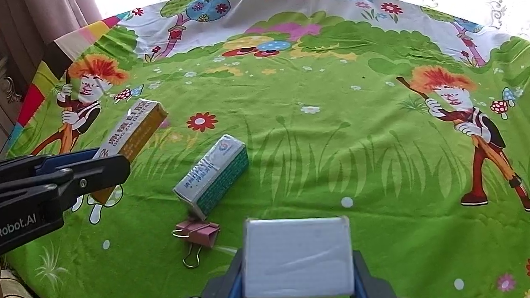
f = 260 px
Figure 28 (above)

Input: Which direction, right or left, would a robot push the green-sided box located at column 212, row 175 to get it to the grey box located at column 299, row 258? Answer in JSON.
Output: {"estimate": "right"}
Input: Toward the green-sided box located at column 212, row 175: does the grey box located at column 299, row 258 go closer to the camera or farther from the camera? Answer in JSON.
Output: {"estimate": "farther"}
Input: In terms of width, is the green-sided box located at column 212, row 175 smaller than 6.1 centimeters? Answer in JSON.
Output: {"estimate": true}
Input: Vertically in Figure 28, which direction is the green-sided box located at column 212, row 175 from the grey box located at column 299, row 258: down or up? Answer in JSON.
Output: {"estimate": "up"}
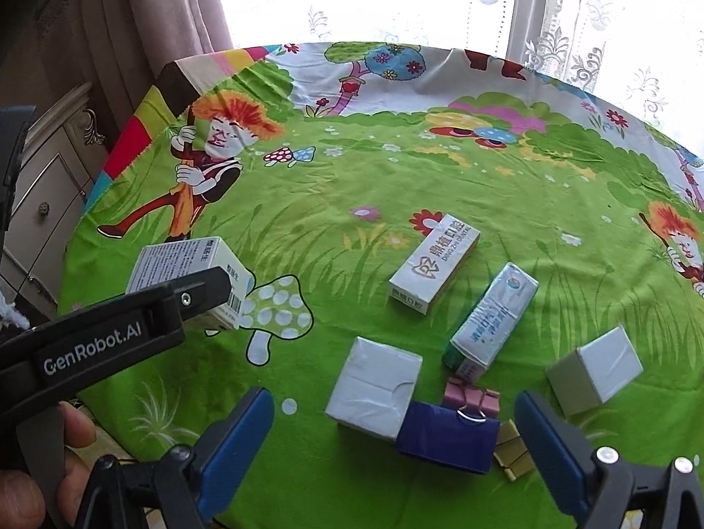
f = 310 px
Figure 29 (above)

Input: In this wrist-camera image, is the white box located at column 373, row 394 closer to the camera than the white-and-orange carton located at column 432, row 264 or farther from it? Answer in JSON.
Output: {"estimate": "closer"}
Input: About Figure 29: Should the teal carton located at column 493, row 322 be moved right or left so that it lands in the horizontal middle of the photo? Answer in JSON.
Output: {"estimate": "left"}
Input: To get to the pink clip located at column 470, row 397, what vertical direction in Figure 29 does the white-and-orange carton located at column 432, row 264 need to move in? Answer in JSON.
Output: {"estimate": "down"}
